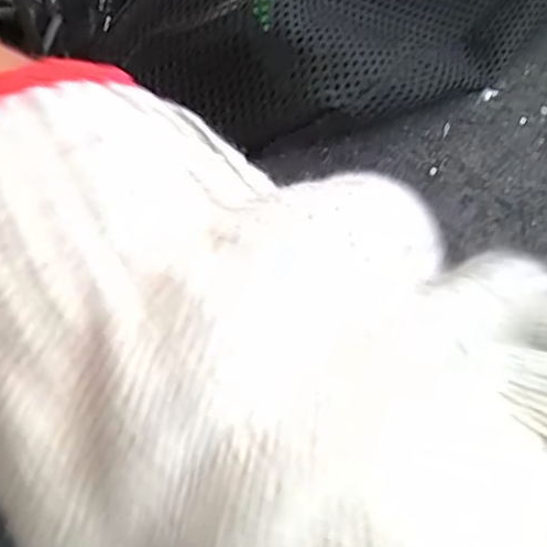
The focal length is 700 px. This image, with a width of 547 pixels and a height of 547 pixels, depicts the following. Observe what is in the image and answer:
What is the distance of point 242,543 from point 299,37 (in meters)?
0.202

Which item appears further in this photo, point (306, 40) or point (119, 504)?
point (306, 40)

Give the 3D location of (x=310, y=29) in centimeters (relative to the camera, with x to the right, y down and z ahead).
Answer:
(1.4, -9.1, 25.7)

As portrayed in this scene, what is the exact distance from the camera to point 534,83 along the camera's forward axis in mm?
306

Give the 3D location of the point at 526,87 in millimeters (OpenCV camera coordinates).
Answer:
(113, -83, 303)

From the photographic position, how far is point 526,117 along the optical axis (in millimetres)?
290

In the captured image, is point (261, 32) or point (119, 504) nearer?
point (119, 504)

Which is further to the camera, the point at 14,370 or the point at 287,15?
the point at 287,15

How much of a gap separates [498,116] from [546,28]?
0.198 feet

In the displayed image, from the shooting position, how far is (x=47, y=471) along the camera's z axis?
110 millimetres

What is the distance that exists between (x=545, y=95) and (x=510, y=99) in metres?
0.017

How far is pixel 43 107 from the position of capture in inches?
4.68

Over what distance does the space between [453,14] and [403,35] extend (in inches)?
1.53

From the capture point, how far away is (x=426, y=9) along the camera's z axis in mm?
290

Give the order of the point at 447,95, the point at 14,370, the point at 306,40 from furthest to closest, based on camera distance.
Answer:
the point at 447,95
the point at 306,40
the point at 14,370

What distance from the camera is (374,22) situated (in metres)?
0.273

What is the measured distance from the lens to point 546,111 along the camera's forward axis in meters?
0.293

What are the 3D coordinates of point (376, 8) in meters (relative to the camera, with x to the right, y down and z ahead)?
(0.042, -0.108, 0.277)

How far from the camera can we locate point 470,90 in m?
0.295

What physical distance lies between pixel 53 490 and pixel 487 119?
0.239m

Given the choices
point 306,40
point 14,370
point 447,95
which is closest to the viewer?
point 14,370

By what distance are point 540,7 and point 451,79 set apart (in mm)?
68

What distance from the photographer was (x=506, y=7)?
30.5cm
